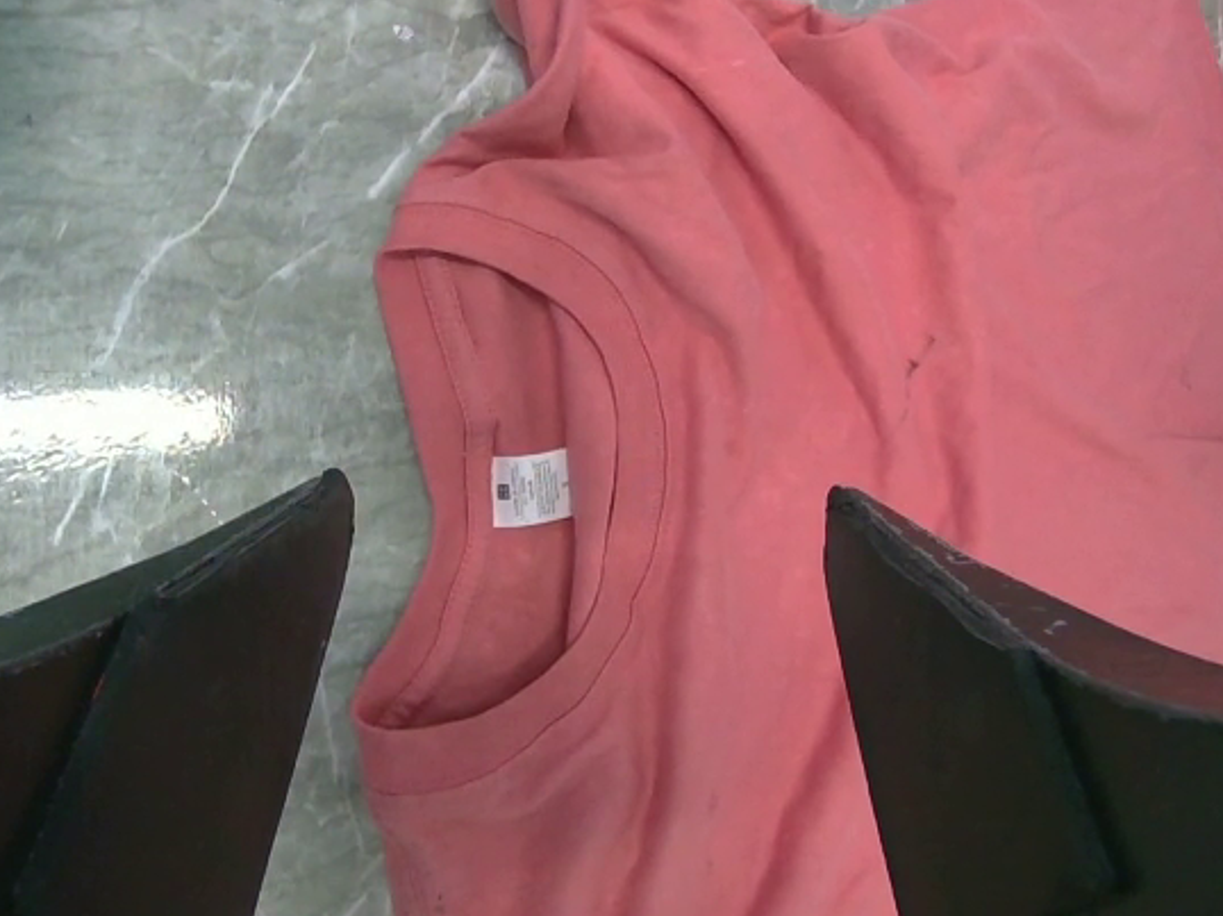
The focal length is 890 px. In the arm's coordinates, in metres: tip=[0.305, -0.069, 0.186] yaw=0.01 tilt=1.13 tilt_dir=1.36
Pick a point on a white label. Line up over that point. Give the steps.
White label: at (528, 492)
Where the gripper would land: (386, 537)
Gap right in the picture ≈ 0.049 m
Gap up in the picture ≈ 0.019 m
Picture right, in the arm's axes = (cos(yaw), sin(yaw)) = (cos(0.01), sin(0.01)) = (1.000, 0.010)
Picture up, in the arm's axes = (-sin(yaw), cos(yaw)) = (-0.010, 1.000)
Move = gap right × picture right + gap up × picture up = 0.049 × (1.000, 0.010) + 0.019 × (-0.010, 1.000) = (0.049, 0.019) m
Target = tip + move = (0.305, -0.069) + (0.049, 0.019) = (0.354, -0.050) m
Length of the move = √(0.049² + 0.019²) = 0.053 m
Lined up before moving (within 0.02 m)? 0.053 ≥ 0.02, so no
